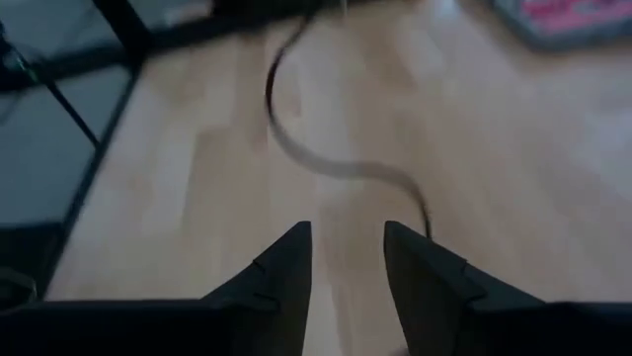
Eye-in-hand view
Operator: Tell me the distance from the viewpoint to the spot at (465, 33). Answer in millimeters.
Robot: That's 401 millimetres.
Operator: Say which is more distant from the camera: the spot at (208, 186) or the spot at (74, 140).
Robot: The spot at (74, 140), it's more distant.
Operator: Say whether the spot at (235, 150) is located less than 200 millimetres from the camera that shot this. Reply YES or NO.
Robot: NO
